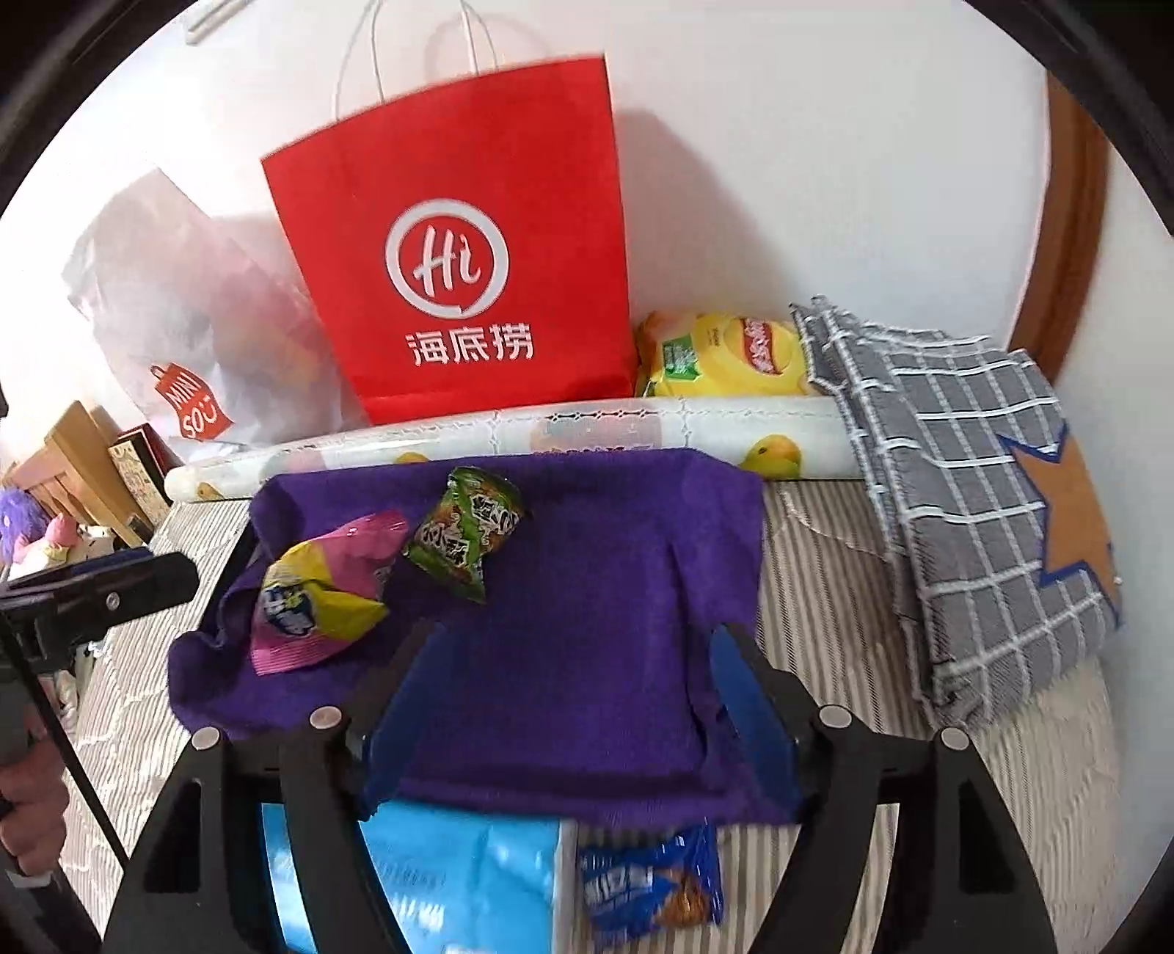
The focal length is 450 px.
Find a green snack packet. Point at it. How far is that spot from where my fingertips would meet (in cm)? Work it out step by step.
Where the fingertips would meet: at (584, 633), depth ≈ 12.9 cm
Green snack packet: at (478, 511), depth ≈ 25.1 cm
Forward = object depth − fingertip depth = 25.1 − 12.9 = 12.2 cm
Right of the fingertips ≈ -5.9 cm
Down from the fingertips ≈ -3.5 cm
Total distance = √(forward² + right² + down²) = √(12.2² + (-5.9)² + (-3.5)²) = 14.0 cm
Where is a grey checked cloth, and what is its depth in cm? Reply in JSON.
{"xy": [931, 405], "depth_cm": 25.5}
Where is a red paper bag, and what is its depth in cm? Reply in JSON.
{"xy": [454, 223], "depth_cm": 22.1}
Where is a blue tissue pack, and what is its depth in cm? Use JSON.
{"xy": [467, 882], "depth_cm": 11.1}
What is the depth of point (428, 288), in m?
0.26
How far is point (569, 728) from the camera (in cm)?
19.9
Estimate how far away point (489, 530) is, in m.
0.25
